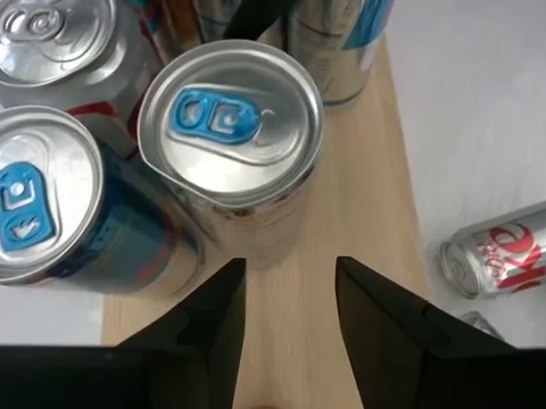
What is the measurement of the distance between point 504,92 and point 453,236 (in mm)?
193

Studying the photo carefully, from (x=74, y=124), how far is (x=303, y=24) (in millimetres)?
124

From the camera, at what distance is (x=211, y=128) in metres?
0.100

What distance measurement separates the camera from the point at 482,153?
39.5cm

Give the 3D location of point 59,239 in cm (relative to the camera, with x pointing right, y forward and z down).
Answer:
(-5.7, 9.5, 0.9)

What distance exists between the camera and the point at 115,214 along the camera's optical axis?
0.351 feet

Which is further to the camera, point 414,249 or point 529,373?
point 414,249

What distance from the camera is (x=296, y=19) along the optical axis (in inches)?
7.20

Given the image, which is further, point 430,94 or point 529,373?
point 430,94

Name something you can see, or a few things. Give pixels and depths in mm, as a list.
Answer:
- blue-tabbed can [226,114]: 101 mm

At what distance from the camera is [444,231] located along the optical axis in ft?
1.226

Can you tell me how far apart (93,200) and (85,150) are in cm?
1.6

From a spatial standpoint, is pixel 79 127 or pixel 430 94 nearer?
pixel 79 127

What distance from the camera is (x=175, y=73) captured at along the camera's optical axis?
0.348 feet

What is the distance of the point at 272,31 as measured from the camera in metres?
0.197

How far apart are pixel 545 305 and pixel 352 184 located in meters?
0.257

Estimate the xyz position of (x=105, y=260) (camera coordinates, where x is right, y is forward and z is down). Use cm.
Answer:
(-5.2, 11.0, 1.7)

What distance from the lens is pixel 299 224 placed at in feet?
0.754
